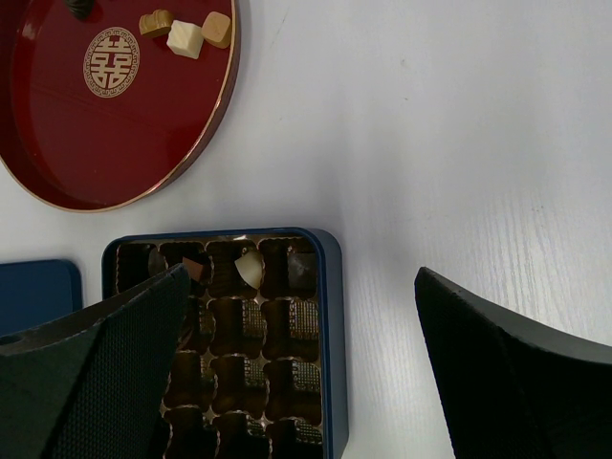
**If the gripper moves 5.5 inches in the direction it points, is it still short of the red plate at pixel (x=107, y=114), or not? (yes/no)**
yes

**What lateral offset do the fingertips have to make up to be aligned with the red plate? Give it in inches.**
7.7 to the left

**Tell me how far the end effector's fingertips are from the tray at pixel (x=255, y=391). Give it in inches.**
7.7

